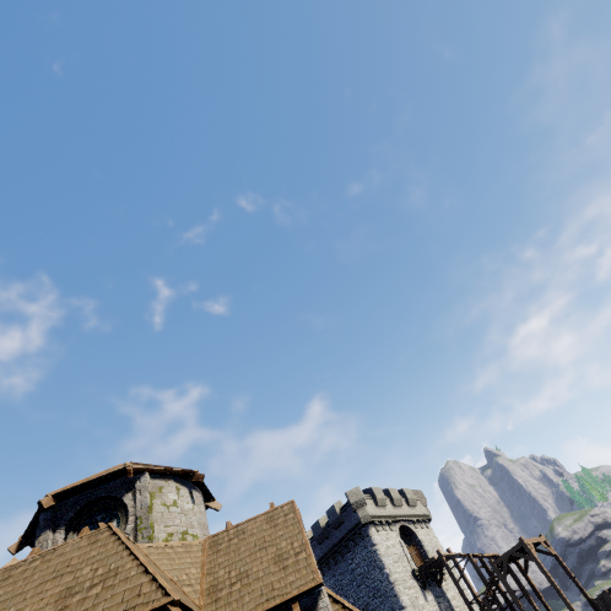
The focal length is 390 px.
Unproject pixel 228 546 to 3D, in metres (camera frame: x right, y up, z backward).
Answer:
(-2.27, -7.57, -11.34)

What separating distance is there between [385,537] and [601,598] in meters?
16.0

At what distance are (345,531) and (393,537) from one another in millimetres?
4376

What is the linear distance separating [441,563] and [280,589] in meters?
30.9

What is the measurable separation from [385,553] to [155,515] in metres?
26.4

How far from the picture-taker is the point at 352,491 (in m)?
34.3

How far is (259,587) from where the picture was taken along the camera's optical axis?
939 centimetres

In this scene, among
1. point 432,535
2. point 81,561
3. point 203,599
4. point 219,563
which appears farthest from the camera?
point 432,535

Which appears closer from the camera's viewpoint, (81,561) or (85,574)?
(85,574)

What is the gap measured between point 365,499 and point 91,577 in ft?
99.0

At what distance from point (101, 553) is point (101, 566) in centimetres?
52

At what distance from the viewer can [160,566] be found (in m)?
10.4

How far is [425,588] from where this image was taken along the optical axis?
97.7ft

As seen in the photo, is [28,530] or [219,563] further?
[28,530]

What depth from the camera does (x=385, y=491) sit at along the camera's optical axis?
37.1 m

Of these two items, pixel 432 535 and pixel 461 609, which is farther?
pixel 432 535

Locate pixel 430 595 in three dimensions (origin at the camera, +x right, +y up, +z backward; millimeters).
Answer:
(10501, -24975, -29632)

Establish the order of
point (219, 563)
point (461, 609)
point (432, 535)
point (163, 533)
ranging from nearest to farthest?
point (219, 563), point (163, 533), point (461, 609), point (432, 535)

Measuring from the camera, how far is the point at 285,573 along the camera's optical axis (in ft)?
31.3

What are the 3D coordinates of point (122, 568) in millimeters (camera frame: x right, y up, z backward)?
(-3813, -5720, -7984)

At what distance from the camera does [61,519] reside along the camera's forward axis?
41.3ft

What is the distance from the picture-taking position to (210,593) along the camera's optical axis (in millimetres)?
9725

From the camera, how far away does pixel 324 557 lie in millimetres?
34363
